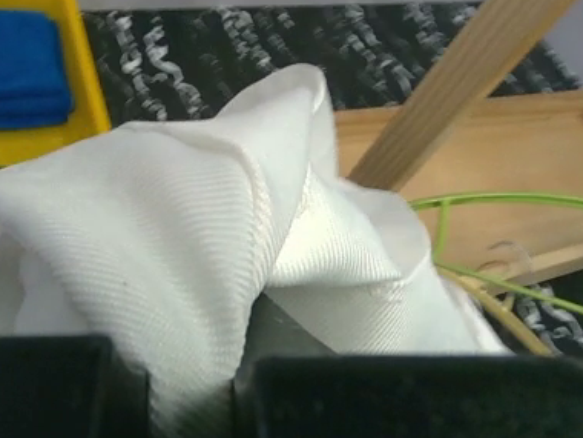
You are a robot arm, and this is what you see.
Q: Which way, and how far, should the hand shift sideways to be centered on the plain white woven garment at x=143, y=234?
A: left: 0.008m
